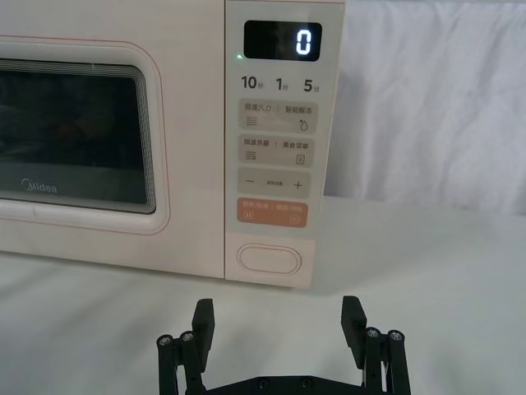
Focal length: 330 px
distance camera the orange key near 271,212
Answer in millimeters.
271 mm
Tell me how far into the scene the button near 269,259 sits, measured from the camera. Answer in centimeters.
29.0 cm
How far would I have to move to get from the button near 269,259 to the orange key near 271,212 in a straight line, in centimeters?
4.6 cm
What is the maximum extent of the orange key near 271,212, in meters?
0.058 m
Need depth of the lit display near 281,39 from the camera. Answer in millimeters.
220 mm
